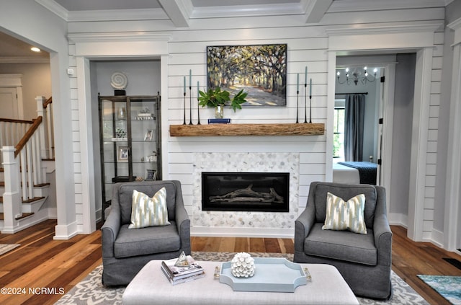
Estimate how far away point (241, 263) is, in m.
1.75
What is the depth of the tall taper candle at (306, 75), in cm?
349.6
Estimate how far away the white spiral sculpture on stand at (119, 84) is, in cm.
407.8
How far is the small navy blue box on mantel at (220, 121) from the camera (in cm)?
349.0
